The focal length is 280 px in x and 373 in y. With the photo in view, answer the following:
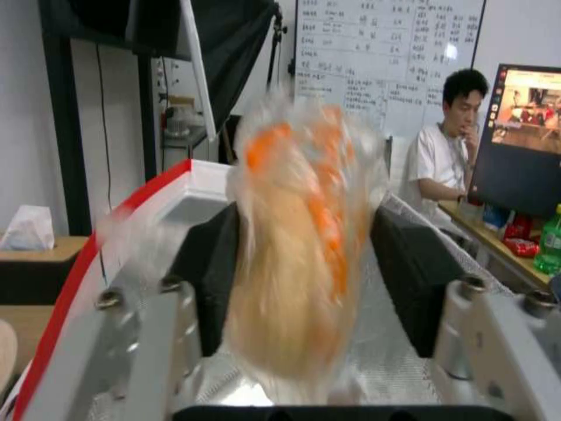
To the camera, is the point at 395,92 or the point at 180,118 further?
the point at 395,92

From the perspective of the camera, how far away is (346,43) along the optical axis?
2.208m

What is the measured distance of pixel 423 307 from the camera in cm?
8.4

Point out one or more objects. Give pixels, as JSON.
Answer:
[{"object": "clear plastic bag", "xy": [297, 252]}]

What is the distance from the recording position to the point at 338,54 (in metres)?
2.223

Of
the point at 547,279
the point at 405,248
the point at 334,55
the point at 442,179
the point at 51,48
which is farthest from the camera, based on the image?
the point at 334,55

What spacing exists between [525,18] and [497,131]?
199.6 cm

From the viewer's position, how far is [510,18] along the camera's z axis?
7.256ft

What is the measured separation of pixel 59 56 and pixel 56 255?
0.358 metres

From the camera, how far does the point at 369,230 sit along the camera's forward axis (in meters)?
0.119

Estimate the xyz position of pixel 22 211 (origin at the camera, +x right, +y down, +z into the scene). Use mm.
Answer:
(-539, 2, 582)

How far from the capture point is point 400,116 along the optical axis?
7.737ft

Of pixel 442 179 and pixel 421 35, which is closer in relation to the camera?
pixel 442 179

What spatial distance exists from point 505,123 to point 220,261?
1.130 meters

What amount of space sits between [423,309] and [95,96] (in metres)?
1.093

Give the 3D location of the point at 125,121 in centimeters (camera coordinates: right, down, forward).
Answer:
(-60.9, -26.1, 109.8)

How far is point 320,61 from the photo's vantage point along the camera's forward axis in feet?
7.313

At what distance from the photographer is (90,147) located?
911 millimetres
